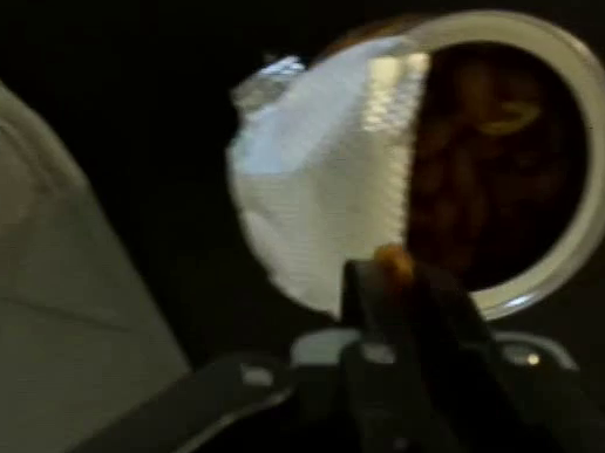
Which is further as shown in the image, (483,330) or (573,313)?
(573,313)

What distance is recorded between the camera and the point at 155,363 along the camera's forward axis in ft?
0.88

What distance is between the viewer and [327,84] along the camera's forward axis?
21.4cm

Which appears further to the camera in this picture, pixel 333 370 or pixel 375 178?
pixel 375 178

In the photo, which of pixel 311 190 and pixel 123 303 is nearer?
pixel 311 190

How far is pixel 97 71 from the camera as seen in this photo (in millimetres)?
267

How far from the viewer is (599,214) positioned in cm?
24.0

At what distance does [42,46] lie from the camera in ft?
0.86

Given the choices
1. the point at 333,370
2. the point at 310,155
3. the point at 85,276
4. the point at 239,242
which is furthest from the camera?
the point at 239,242

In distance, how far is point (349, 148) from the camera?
0.21 metres

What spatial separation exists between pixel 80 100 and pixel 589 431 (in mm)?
204

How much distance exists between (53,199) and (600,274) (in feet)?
0.64

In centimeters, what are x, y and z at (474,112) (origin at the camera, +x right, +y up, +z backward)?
(4.8, 3.2, -24.9)

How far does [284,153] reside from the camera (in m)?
0.22

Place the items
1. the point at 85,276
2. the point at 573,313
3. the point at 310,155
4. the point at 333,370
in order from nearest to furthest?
1. the point at 333,370
2. the point at 310,155
3. the point at 85,276
4. the point at 573,313

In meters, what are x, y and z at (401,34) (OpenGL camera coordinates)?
(0.025, 0.049, -0.220)

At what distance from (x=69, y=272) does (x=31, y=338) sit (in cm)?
2.4

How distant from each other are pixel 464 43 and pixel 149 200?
0.365ft

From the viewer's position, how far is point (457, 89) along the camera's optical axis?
0.24 m

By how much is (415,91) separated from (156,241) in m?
0.11

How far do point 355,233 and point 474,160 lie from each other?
54 millimetres

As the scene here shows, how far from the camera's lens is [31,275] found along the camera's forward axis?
0.25 metres

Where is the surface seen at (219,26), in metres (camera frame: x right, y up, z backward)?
(-0.026, 0.064, -0.271)
